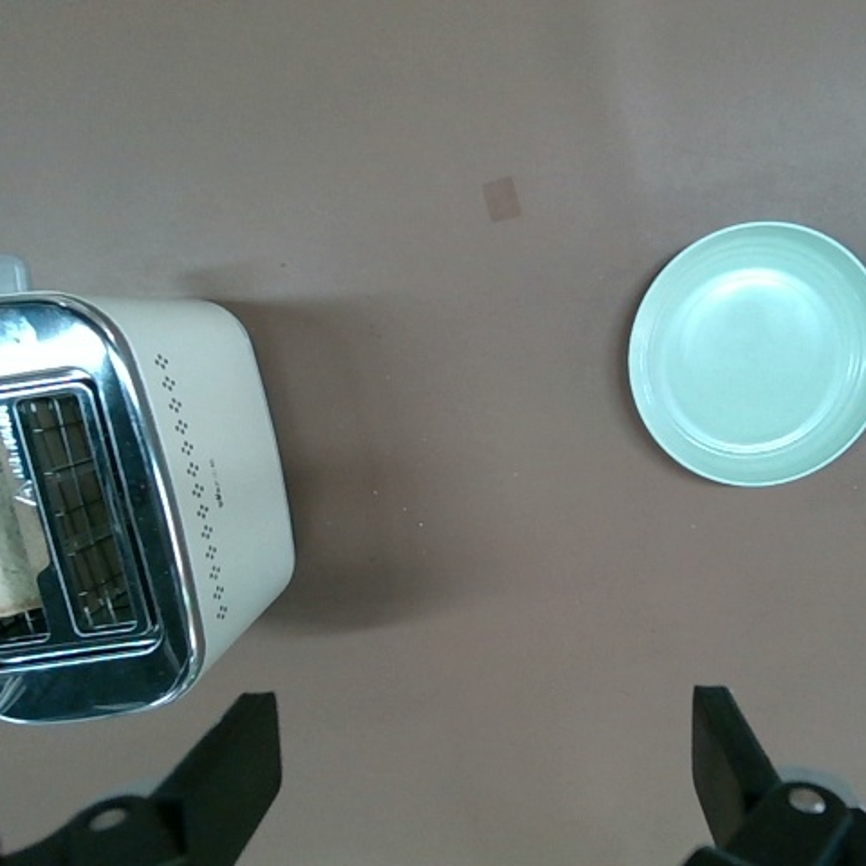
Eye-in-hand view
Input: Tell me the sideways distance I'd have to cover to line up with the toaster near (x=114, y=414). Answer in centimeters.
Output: left 21.9 cm
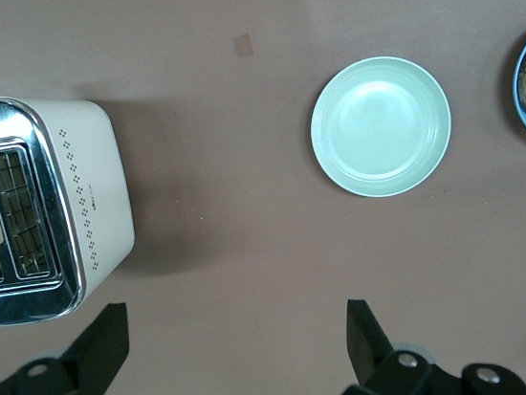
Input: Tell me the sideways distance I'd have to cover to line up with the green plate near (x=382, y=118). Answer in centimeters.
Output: right 18.3 cm
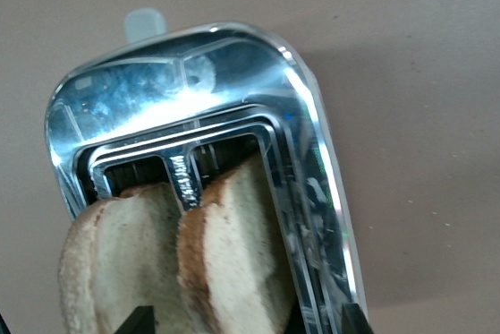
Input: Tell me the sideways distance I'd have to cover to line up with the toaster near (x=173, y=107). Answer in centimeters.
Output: left 3.7 cm
